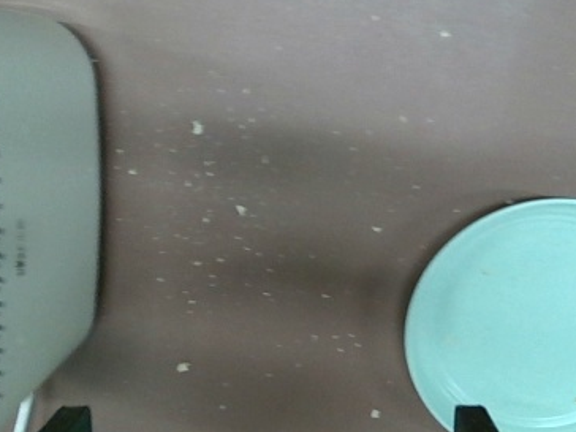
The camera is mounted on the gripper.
true distance the silver toaster at pixel (7, 230) to the point at (10, 269) - 23 mm
depth reading for the point at (415, 53) - 406 mm
dist the empty mint-green plate at pixel (553, 331) to the point at (466, 360) - 66 mm
larger camera distance the silver toaster at pixel (7, 230) or the empty mint-green plate at pixel (553, 331) - the empty mint-green plate
farther of the point at (466, 360) and the point at (10, 269) - the point at (466, 360)
